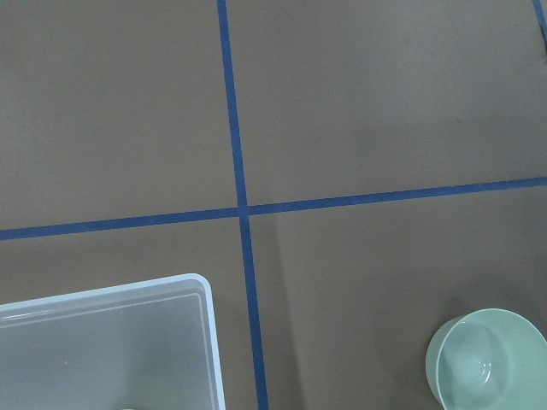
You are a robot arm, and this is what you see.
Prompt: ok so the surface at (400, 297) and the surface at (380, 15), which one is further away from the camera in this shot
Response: surface at (380, 15)

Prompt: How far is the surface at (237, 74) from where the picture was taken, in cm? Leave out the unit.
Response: 44.1

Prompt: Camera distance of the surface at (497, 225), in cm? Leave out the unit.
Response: 43.9

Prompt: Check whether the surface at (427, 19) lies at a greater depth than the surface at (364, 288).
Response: Yes

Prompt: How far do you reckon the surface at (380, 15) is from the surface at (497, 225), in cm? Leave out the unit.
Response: 27.9

